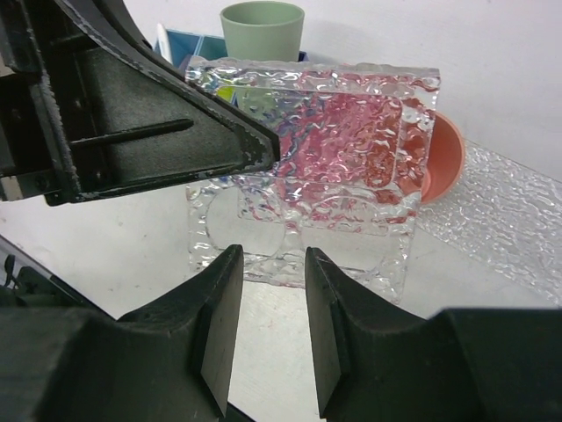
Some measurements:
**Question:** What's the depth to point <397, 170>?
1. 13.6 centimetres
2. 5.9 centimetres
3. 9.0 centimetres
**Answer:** 1

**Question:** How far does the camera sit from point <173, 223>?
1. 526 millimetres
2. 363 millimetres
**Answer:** 1

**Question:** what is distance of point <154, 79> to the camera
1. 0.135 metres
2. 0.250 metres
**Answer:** 1

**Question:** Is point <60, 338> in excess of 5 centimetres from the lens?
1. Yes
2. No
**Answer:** 2

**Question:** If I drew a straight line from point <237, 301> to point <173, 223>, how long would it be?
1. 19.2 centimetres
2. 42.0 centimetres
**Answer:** 2

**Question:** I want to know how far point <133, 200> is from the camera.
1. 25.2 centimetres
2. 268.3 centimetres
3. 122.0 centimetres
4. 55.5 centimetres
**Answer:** 4

